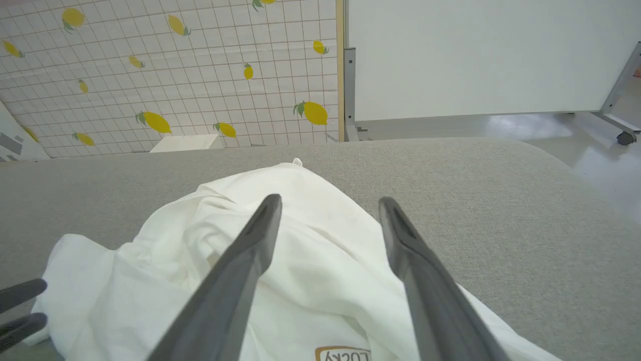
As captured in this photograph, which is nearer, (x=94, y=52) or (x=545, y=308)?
(x=545, y=308)

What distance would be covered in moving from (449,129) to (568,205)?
3.140 ft

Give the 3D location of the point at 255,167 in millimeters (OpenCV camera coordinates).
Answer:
(-97, -18, 369)

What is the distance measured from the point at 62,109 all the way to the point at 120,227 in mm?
1008

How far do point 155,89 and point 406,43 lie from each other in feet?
3.004

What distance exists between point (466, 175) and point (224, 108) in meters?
0.813

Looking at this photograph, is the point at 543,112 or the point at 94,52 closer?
the point at 94,52

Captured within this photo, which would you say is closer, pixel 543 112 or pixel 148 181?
pixel 148 181

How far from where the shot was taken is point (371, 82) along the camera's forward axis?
100.5 cm

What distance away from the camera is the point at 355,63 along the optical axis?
0.962 m

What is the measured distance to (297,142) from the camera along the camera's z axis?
3.155 feet

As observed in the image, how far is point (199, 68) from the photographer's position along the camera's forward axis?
79.3 centimetres

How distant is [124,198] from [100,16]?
74.9 cm

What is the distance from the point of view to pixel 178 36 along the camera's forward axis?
73.5 cm

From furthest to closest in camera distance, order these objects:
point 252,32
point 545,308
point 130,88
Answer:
point 130,88 > point 252,32 > point 545,308

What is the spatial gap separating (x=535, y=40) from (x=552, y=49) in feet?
0.305

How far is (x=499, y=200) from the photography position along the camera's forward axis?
0.276 metres

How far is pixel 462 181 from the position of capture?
0.305 meters

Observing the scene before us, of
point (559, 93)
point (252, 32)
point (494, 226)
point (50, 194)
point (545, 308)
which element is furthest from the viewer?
point (559, 93)

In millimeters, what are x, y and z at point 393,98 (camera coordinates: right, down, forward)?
(314, -342, 1048)

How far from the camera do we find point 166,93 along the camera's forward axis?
0.845 m

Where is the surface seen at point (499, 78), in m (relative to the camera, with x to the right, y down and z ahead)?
(0.732, -0.411, 0.988)

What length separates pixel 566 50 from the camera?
0.910m
